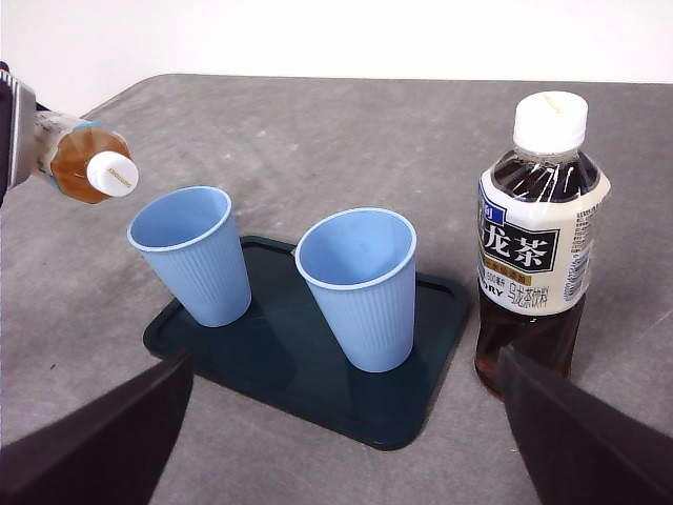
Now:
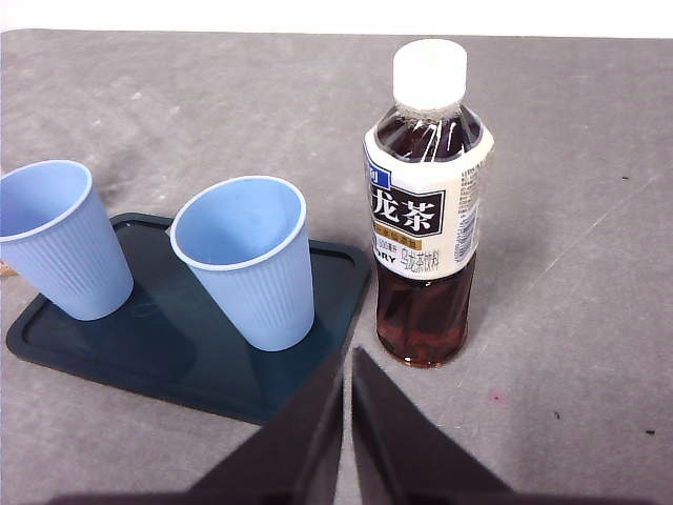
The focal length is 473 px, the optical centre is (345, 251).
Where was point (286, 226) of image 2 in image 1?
[395, 255]
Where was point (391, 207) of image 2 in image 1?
[503, 243]
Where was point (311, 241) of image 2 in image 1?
[416, 271]
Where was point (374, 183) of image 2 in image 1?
[488, 219]
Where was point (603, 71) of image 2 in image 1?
out of view
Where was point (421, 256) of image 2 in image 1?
[529, 291]
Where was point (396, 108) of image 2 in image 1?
[515, 152]
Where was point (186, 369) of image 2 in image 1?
[293, 380]
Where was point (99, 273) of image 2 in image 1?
[227, 285]
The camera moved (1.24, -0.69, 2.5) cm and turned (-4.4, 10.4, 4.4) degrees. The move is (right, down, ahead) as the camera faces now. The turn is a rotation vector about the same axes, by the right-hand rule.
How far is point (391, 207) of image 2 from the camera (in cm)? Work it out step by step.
Match in image 1: (503, 243)
Lens distortion: small
Without the rotation = (503, 243) rotated by (4.4, -10.4, -4.4) degrees = (410, 199)
Parallax in x = 410 - 391 = 19 px
Pixels from centre = 410 - 345 = 65 px
Depth = (focal length · move right - pixels from centre · move ahead) / parallax = (473 · 1.24 - 65 · 2.5) / 19 = (586.52 - 162.5) / 19 = 424.02 / 19 = 22.3 cm
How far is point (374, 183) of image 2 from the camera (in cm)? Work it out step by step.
Match in image 1: (488, 219)
Lens distortion: small
Without the rotation = (488, 219) rotated by (4.4, -10.4, -4.4) degrees = (395, 177)
Parallax in x = 395 - 374 = 21 px
Pixels from centre = 395 - 345 = 50 px
Depth = (focal length · move right - pixels from centre · move ahead) / parallax = (473 · 1.24 - 50 · 2.5) / 21 = (586.52 - 125) / 21 = 461.52 / 21 = 22.0 cm
